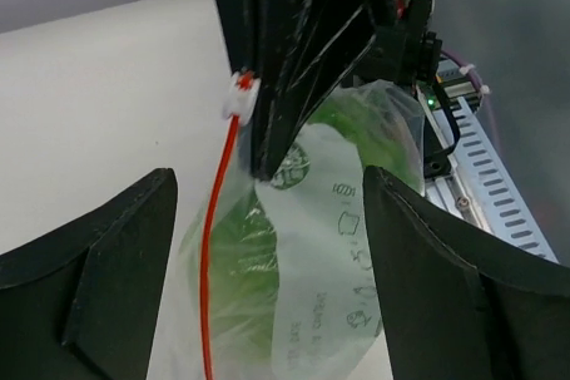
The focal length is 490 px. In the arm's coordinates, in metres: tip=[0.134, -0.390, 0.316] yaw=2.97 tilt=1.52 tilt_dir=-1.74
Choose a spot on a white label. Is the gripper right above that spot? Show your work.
White label: pixel (326, 311)
Where the gripper would land: (295, 265)
Error right in the image ≈ 0.010 m
Error up in the image ≈ -0.012 m
Image right, in the arm's axes = (cos(yaw), sin(yaw)) = (cos(2.97), sin(2.97)) = (-0.985, 0.171)
Image up, in the arm's axes = (-sin(yaw), cos(yaw)) = (-0.171, -0.985)
Move = error right × image right + error up × image up = 0.010 × (-0.985, 0.171) + (-0.012) × (-0.171, -0.985) = (-0.008, 0.014) m
New position = tip + move = (0.134, -0.390) + (-0.008, 0.014) = (0.126, -0.376) m
Length of the move = √((-0.008)² + 0.014²) = 0.016 m
Lined up (within 0.02 m)? 0.016 < 0.02, so yes
